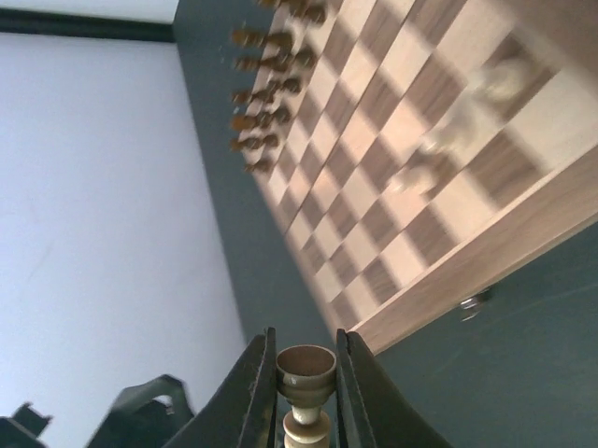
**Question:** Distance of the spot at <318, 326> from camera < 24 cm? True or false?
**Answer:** False.

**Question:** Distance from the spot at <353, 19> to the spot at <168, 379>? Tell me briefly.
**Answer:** Straight line: 26.7 cm.

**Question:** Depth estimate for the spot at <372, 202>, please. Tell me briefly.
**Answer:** About 26.3 cm from the camera.

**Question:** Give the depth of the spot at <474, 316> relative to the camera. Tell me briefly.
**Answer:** 23.6 cm, roughly.

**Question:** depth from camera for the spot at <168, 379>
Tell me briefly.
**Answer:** 23.3 cm or so.

